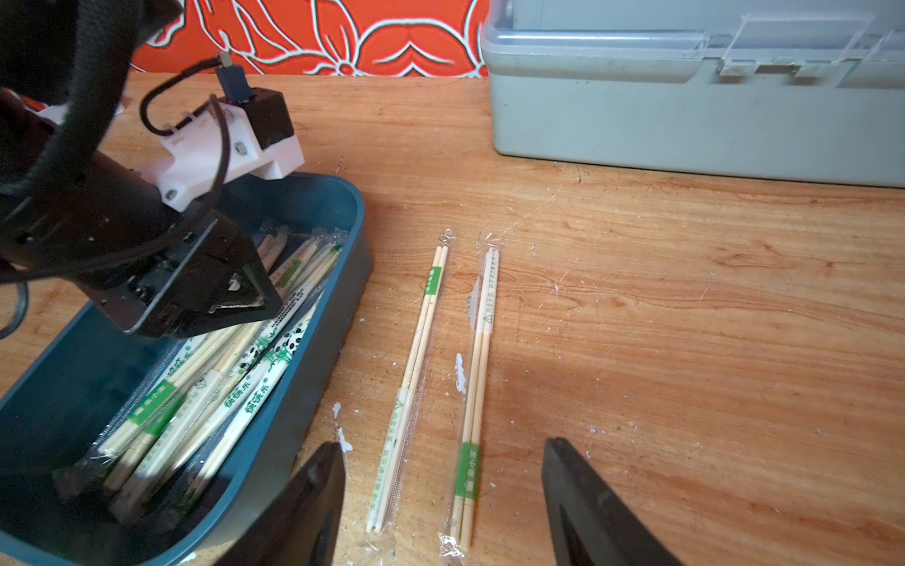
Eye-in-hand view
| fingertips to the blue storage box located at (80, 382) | 26.8 centimeters |
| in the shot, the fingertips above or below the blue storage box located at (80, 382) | below |
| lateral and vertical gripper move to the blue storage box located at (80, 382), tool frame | left by 24.3 centimeters and down by 6.5 centimeters |
